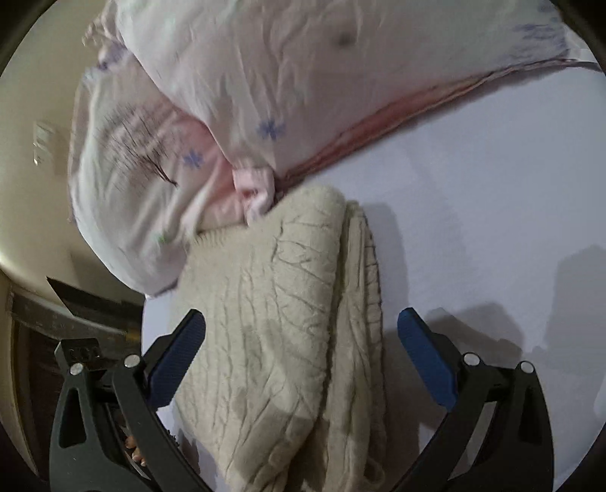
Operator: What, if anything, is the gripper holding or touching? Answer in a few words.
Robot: Nothing clearly; its fingers are open
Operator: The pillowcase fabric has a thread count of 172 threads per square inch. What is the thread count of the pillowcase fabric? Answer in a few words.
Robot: 172 threads per square inch
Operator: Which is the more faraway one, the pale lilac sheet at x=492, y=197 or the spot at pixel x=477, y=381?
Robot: the pale lilac sheet at x=492, y=197
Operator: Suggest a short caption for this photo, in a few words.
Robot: Gripper reaching over knitwear on a bed
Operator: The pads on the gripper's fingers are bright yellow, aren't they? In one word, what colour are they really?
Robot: Blue
